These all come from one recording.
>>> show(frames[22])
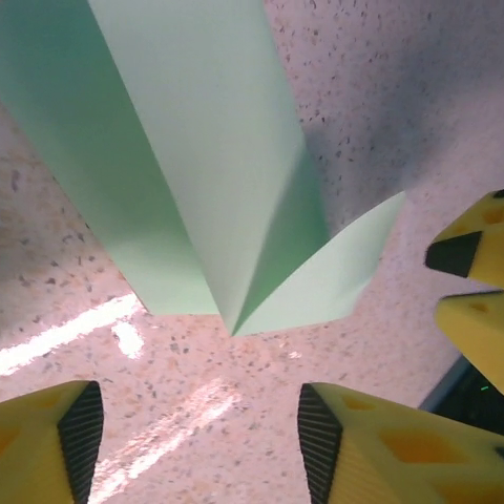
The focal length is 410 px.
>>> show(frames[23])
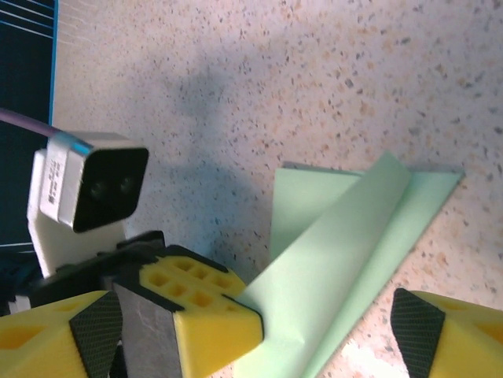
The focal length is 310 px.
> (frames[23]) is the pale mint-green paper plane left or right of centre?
right
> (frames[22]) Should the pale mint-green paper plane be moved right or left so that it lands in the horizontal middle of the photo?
right
